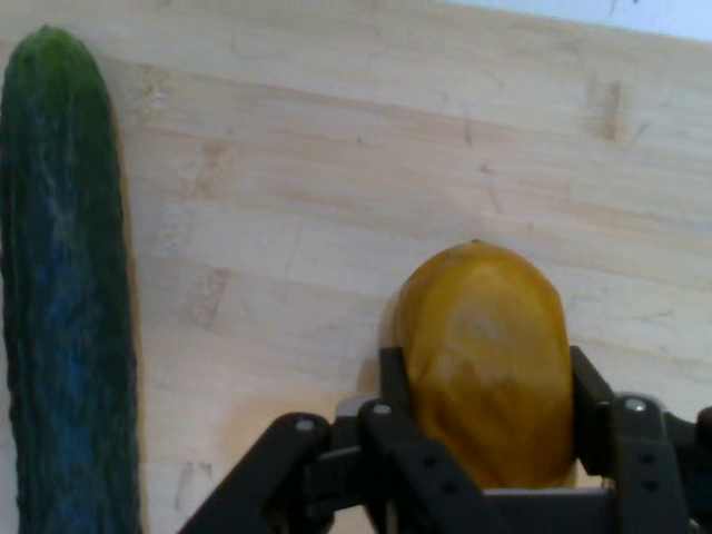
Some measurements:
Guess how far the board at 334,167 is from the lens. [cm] About 27.0 centimeters.
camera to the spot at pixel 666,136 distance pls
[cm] The spot at pixel 666,136 sits about 26.3 centimeters away.
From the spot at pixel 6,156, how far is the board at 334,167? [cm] They're about 11.9 centimeters apart.
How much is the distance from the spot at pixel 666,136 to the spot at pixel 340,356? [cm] They're about 15.2 centimeters apart.
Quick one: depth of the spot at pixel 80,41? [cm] Somewhere near 26.8 centimeters.
